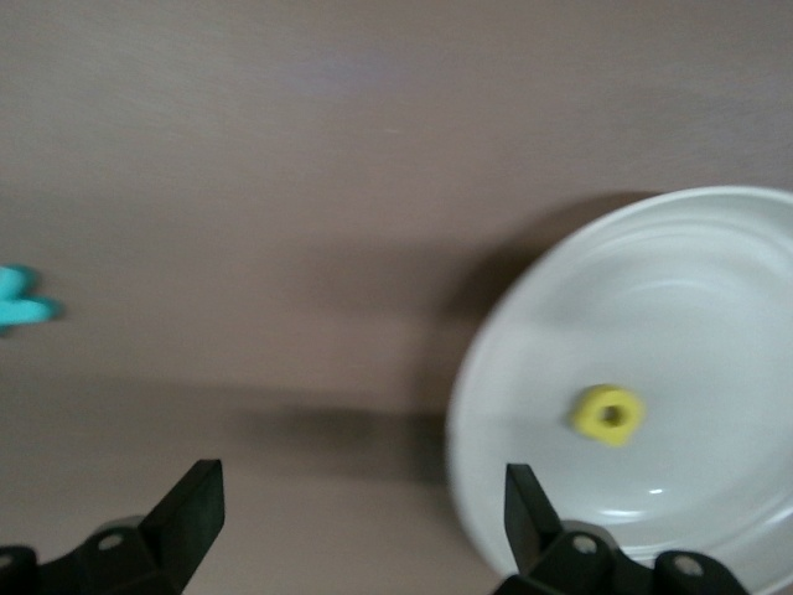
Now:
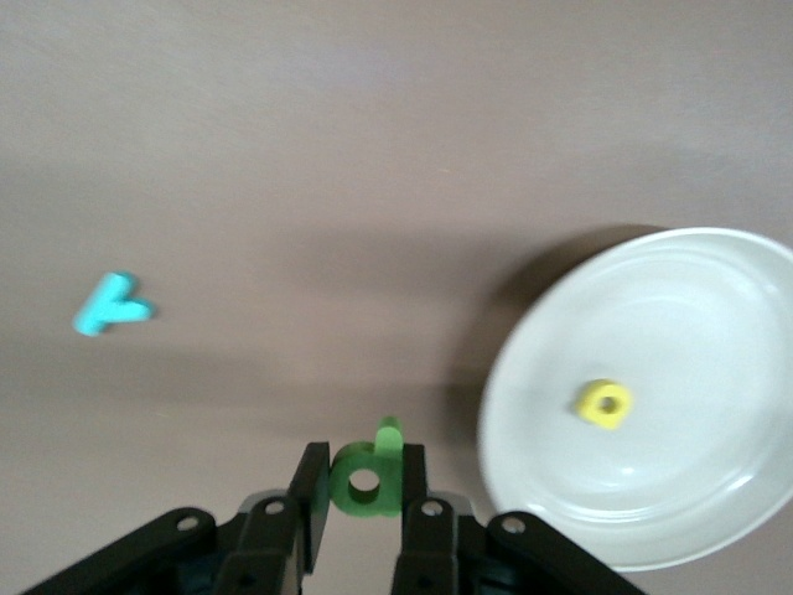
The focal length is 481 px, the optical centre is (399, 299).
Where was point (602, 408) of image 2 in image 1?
[605, 420]
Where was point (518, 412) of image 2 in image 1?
[500, 428]
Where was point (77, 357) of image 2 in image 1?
out of view
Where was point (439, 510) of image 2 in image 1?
on the gripper
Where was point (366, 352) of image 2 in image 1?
[311, 361]
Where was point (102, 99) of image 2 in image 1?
out of view
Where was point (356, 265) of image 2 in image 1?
[290, 258]
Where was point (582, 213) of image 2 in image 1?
[563, 182]
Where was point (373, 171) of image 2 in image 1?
[302, 143]
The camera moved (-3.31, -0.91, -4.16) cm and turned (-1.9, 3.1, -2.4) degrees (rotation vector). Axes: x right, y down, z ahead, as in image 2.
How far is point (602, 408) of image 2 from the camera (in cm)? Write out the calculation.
Same point in image 1: (605, 420)
Lens distortion: small
Without the rotation = (605, 420) rotated by (1.9, -3.1, 2.4) degrees = (569, 409)
Disparity in x = 569 − 602 = -33 px
Pixels from centre = 569 − 399 = 170 px
Depth = (focal length × move right − pixels from centre × move ahead) ÷ disparity = (481 × (-3.31) − 170 × (-4.16)) ÷ (-33) = (-1592.11 − (-707.2)) ÷ (-33) = -884.91 ÷ (-33) = 26.8 cm
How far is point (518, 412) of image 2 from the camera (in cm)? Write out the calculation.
Same point in image 1: (500, 428)
Lens distortion: small
Without the rotation = (500, 428) rotated by (1.9, -3.1, 2.4) degrees = (467, 413)
Disparity in x = 467 − 518 = -51 px
Pixels from centre = 467 − 399 = 68 px
Depth = (focal length × move right − pixels from centre × move ahead) ÷ disparity = (481 × (-3.31) − 68 × (-4.16)) ÷ (-51) = (-1592.11 − (-282.88)) ÷ (-51) = -1309.23 ÷ (-51) = 25.7 cm
